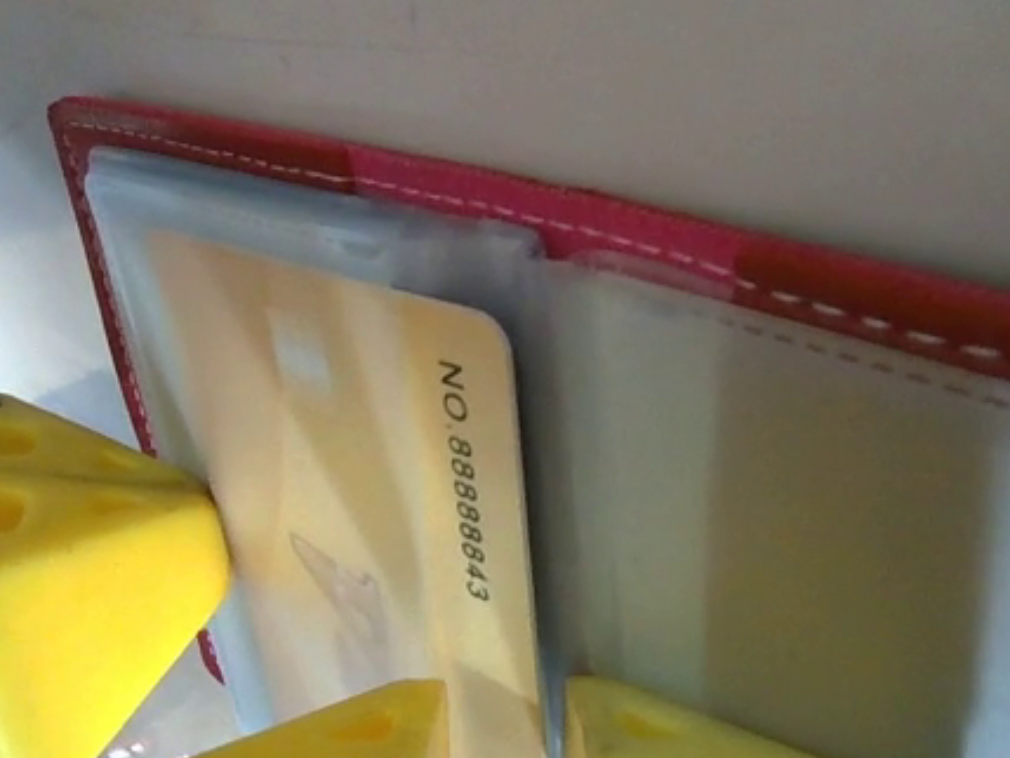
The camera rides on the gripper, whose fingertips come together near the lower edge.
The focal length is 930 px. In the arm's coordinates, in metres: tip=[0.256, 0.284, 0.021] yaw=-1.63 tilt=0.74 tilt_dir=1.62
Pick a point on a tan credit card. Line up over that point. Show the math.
Tan credit card: pixel (359, 512)
Spot straight below the gripper: (507, 723)
Gap right in the image ~ -0.021 m
Gap up in the image ~ 0.016 m
Image right, in the arm's axes = (cos(yaw), sin(yaw)) = (cos(-1.63), sin(-1.63)) = (-0.059, -0.998)
Image up, in the arm's axes = (-sin(yaw), cos(yaw)) = (0.998, -0.059)
Move = gap right * image right + gap up * image up = -0.021 * (-0.059, -0.998) + 0.016 * (0.998, -0.059) = (0.017, 0.020) m
Goal = tip + move = (0.256, 0.284) + (0.017, 0.020) = (0.273, 0.304) m
Length of the move = sqrt(0.017**2 + 0.020**2) = 0.026 m
Lined up before moving (within 0.02 m)? 0.026 >= 0.02, so no
